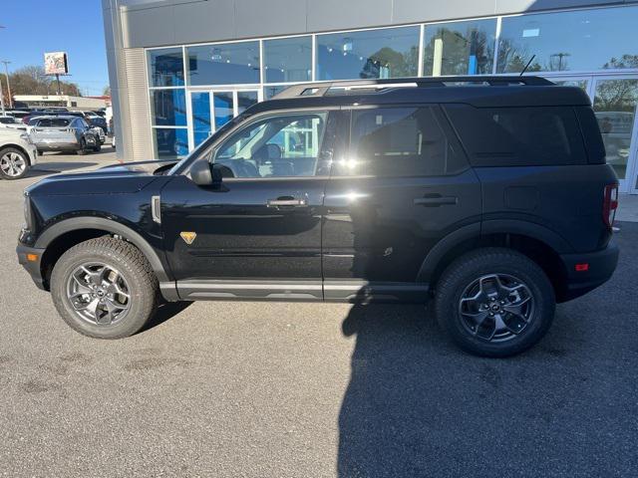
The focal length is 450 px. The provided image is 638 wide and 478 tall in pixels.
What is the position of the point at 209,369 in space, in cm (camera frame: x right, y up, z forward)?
(-76, -92, 316)

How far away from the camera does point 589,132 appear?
10.1ft

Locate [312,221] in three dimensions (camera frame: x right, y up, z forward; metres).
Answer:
(-0.05, 0.12, 3.20)

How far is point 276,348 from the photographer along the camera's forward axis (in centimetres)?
345

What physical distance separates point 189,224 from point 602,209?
2886 millimetres

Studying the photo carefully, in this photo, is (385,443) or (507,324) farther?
(507,324)

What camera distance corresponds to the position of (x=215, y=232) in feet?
10.9

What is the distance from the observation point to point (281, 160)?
3.52 m

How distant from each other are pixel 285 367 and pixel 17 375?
1825 mm

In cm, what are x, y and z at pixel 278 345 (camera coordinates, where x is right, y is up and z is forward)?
(-31, -82, 350)

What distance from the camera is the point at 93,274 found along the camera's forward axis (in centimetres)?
353

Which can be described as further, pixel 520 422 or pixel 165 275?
pixel 165 275

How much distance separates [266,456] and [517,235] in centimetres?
219

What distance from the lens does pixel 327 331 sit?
12.2ft

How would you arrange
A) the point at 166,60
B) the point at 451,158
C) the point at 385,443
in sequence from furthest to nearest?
the point at 166,60, the point at 451,158, the point at 385,443

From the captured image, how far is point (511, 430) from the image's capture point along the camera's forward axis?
8.28 feet

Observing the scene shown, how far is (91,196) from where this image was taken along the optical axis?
341 cm

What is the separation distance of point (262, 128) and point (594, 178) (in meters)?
2.35

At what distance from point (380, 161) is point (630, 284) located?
332 cm

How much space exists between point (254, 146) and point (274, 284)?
108 centimetres

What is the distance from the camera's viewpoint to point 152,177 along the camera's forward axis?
11.2 feet

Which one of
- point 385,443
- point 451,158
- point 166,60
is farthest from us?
point 166,60
